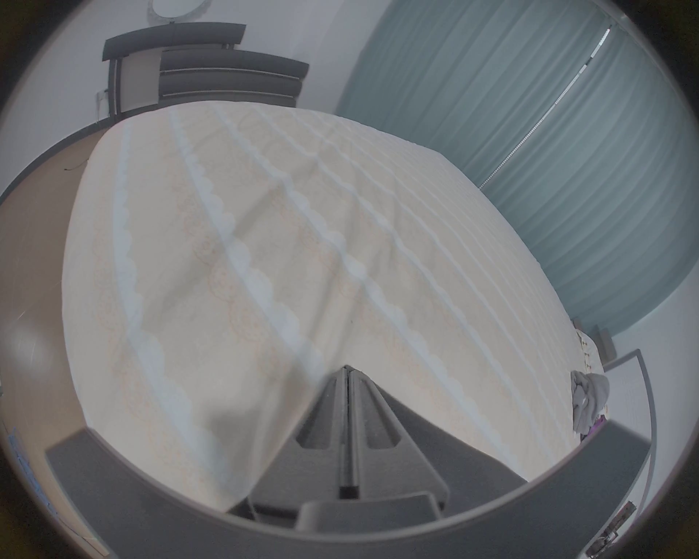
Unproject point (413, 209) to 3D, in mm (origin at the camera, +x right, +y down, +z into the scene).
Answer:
(99, -106, 269)

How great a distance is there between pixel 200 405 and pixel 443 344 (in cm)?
18.7

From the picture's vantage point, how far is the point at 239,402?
0.079 metres

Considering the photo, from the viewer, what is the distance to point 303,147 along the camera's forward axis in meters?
0.235

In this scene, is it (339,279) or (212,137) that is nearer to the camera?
(339,279)

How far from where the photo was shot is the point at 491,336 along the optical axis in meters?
0.199

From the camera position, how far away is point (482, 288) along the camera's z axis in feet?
0.812

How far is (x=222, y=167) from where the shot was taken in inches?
5.99

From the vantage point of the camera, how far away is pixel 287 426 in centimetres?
8.2

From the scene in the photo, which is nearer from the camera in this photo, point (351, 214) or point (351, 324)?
point (351, 324)

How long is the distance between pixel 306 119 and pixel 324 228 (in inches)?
12.95

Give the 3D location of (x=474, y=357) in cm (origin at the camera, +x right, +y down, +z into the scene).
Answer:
(13.3, 8.2, 16.7)

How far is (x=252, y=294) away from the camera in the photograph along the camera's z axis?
11.2cm

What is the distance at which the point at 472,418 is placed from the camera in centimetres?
12.8

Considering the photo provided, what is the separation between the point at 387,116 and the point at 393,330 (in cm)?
193.2

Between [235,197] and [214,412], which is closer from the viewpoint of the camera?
[214,412]

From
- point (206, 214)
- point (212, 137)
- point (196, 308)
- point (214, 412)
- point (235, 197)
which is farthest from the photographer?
point (212, 137)

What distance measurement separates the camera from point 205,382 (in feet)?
0.250

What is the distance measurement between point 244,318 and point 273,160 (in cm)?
18.7

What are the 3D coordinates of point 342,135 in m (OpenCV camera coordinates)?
(-0.012, -0.304, 0.339)

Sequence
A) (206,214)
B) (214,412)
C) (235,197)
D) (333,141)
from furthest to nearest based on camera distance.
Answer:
1. (333,141)
2. (235,197)
3. (206,214)
4. (214,412)

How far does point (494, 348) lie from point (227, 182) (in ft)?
1.135

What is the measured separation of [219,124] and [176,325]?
28.8cm
